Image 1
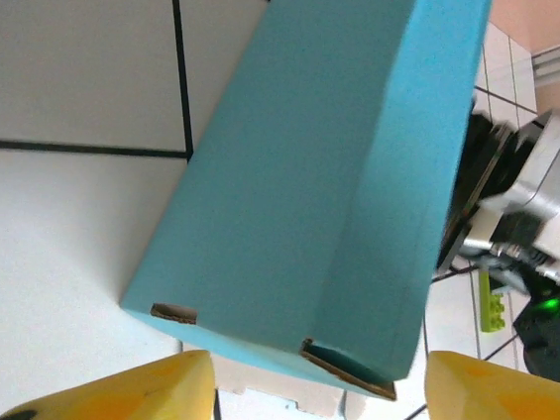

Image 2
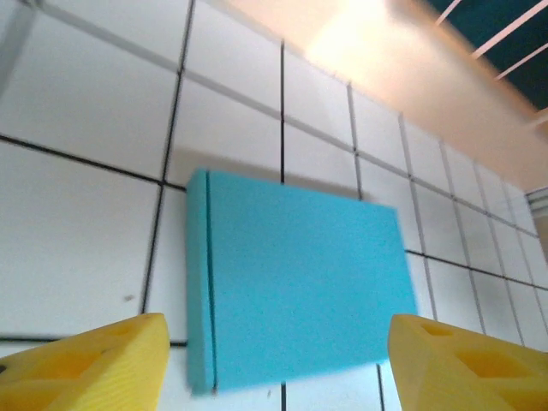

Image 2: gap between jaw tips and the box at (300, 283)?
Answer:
13.9 centimetres
